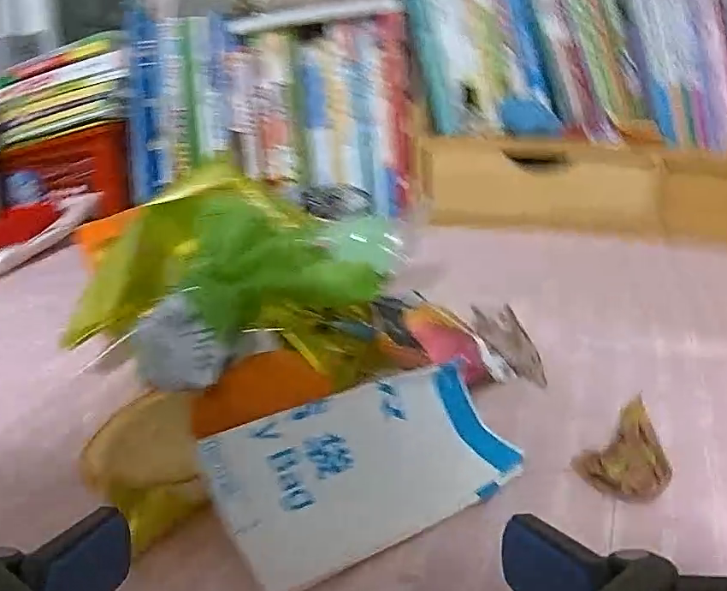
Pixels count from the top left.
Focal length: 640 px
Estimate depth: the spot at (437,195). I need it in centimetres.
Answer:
66 centimetres
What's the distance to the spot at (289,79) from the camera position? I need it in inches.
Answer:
28 inches
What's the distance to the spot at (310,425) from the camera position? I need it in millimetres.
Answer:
223 millimetres
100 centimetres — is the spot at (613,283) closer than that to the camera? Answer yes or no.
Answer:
yes
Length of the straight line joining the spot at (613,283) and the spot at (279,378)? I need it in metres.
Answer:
0.31 metres
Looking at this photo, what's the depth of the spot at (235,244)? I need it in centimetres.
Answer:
24 centimetres
